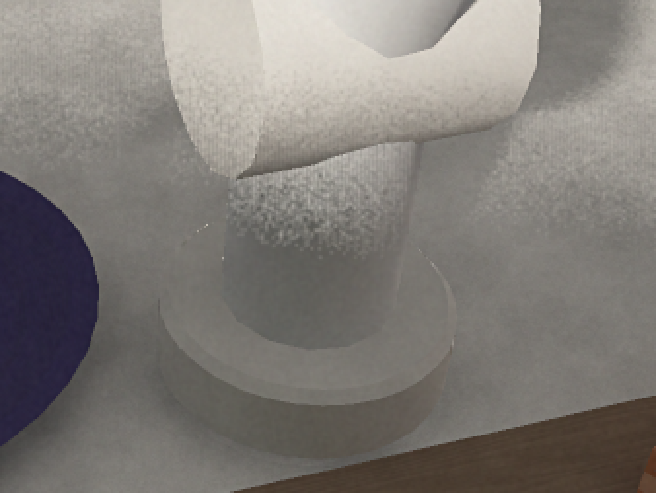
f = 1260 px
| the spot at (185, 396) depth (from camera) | 47.1cm. |
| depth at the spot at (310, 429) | 45.4cm. |
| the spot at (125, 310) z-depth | 51.9cm. |
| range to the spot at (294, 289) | 44.6cm. |
